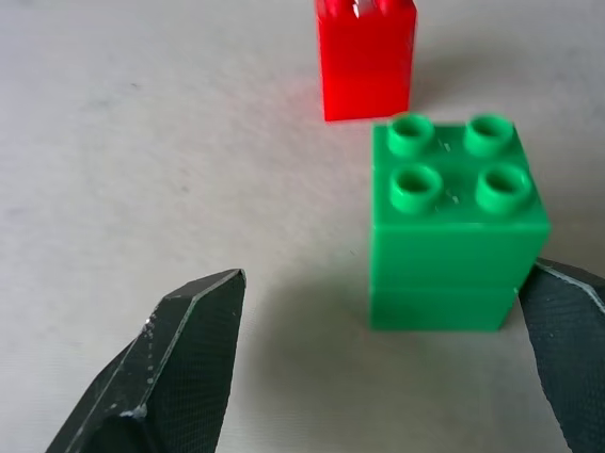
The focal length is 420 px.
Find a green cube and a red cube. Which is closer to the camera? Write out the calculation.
Green cube: pixel (461, 224), depth ≈ 7.8 cm
Red cube: pixel (366, 36), depth ≈ 13.0 cm
Comparison: 7.8 < 13.0
Answer: green cube
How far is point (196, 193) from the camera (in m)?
0.137
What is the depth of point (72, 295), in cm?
11.7
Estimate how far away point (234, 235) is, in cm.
12.7
